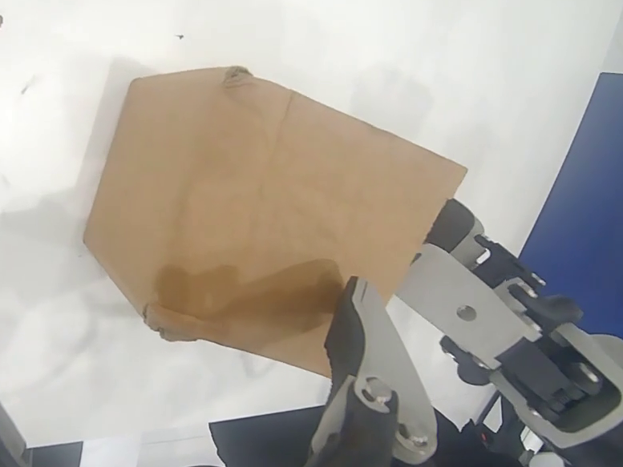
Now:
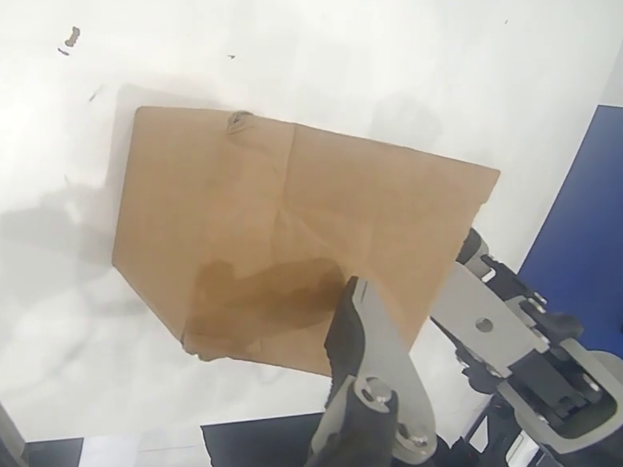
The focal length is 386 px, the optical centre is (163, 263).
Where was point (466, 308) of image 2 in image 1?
[446, 295]
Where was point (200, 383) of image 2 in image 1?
[184, 379]
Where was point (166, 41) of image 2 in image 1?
[119, 18]
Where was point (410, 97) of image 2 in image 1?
[395, 70]
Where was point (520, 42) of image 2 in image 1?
[513, 8]
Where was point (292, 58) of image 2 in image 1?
[261, 32]
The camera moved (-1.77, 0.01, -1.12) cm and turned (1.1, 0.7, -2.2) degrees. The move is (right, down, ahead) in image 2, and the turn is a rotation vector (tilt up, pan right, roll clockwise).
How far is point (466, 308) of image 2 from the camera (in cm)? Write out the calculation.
In image 1: (446, 295)
Lens distortion: too large to triangulate
Depth ~ 14.3 cm
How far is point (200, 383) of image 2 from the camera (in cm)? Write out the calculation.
In image 1: (184, 379)
Lens distortion: small
With the camera's turn undone = (184, 379) rotated by (-1.1, -0.7, 2.2) degrees = (175, 388)
Parallax in x = 175 - 200 = -25 px
Pixels from centre = 175 - 163 = 12 px
Depth = (focal length * move right - pixels from centre * move ahead) / parallax = (386 * (-1.77) - 12 * (-1.12)) / (-25) = (-683.22 - (-13.44)) / (-25) = -669.78 / (-25) = 26.8 cm
